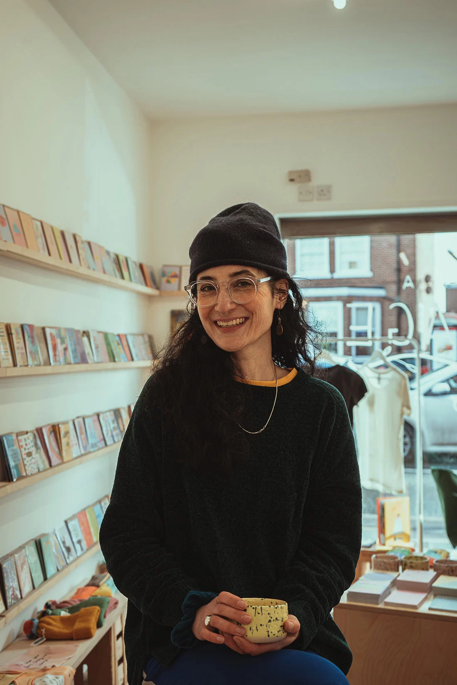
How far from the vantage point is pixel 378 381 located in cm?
374

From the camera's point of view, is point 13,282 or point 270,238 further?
point 13,282

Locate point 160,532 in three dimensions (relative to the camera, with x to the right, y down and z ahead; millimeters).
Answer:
(-148, 411, 1327)

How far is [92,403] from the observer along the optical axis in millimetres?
3254

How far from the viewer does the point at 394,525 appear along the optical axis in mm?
3531

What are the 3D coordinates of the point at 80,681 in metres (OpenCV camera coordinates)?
(-0.59, 1.36, 2.45)

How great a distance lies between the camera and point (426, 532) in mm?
4039

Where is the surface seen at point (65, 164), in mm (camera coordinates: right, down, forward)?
(-790, -866, 2973)

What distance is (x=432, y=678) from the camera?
82.8 inches

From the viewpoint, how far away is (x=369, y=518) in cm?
420

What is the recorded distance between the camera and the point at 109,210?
356 cm

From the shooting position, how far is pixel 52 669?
2.05 meters

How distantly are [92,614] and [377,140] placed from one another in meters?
3.29

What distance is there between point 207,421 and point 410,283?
10.6 ft

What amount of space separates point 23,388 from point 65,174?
1090mm

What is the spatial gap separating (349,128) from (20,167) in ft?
7.83

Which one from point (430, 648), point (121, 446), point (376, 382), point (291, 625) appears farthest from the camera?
point (376, 382)

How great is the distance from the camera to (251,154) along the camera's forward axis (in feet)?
13.8

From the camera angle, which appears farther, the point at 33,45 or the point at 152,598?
the point at 33,45

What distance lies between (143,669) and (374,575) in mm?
1502

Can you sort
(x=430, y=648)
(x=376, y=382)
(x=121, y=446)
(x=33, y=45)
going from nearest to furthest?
(x=121, y=446), (x=430, y=648), (x=33, y=45), (x=376, y=382)

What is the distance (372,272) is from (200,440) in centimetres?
323

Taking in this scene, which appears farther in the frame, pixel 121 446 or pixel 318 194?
pixel 318 194
